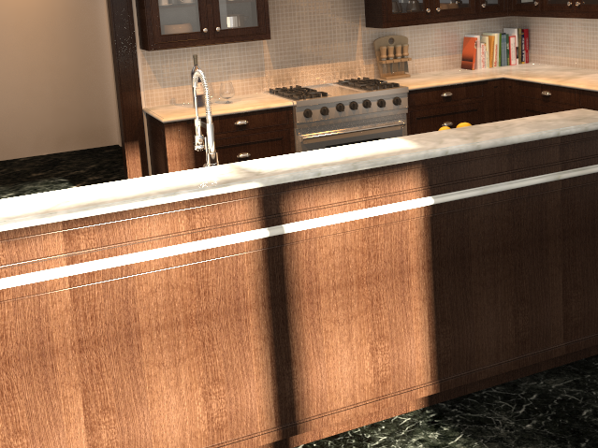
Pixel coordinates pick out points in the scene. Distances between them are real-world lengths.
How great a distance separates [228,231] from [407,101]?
11.4ft

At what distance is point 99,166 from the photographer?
845 centimetres

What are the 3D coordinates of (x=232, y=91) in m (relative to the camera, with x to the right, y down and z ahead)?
(-0.48, -0.95, 5.87)

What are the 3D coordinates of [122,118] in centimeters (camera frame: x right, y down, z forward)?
(-128, -77, 598)

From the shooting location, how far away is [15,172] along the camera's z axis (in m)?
8.48

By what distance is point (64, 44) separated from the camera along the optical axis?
9041mm

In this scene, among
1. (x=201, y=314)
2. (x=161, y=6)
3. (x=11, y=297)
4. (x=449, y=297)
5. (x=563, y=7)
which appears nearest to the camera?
(x=11, y=297)

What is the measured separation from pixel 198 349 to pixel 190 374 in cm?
9

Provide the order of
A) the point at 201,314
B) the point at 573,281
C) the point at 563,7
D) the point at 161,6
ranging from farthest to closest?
1. the point at 563,7
2. the point at 161,6
3. the point at 573,281
4. the point at 201,314

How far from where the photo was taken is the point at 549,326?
11.8 feet

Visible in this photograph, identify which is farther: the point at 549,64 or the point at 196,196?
the point at 549,64

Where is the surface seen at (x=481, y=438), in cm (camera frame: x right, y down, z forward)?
(70, 81, 329)

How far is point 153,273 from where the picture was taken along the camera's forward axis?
9.40ft

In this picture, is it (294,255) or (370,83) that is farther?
(370,83)

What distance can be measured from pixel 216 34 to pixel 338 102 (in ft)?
3.28

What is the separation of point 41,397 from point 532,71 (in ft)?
15.9

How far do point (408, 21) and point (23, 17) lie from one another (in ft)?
15.2

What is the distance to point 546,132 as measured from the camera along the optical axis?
11.0 feet

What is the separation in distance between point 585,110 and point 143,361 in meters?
2.21

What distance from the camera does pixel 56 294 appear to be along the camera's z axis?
9.05 feet

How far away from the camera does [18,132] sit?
910 cm

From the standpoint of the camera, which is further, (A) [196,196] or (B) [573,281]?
(B) [573,281]

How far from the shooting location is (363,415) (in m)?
3.43
